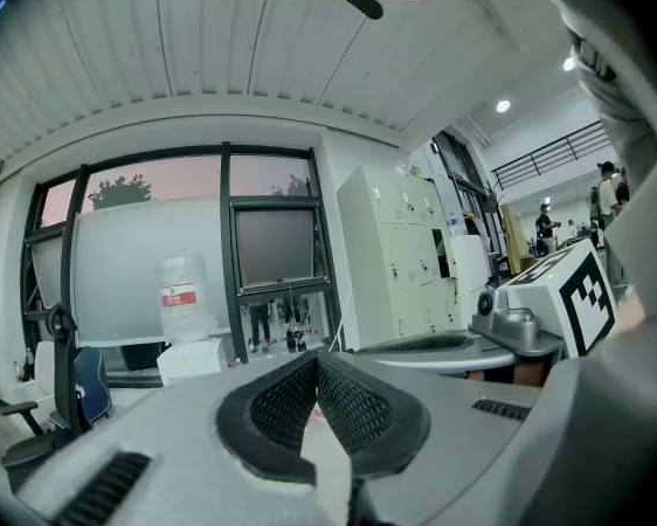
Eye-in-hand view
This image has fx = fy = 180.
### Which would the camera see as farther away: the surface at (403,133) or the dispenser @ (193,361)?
It's the surface at (403,133).

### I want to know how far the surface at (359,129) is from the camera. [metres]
It's about 1.831 m away.

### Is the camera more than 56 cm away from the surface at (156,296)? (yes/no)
yes

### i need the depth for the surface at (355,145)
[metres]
Looks like 1.824 m.

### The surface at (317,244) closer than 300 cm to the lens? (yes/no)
yes

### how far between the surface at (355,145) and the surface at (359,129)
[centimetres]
That's roughly 26.3 cm.

